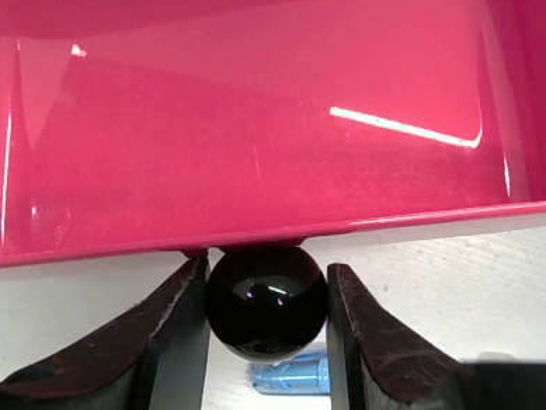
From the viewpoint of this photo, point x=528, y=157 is 15.5 centimeters away.
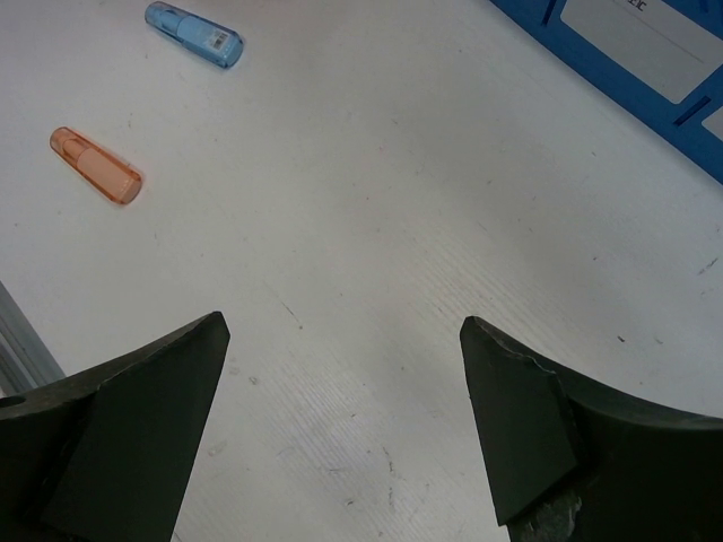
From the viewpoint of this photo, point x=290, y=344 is 29.7 centimeters away.
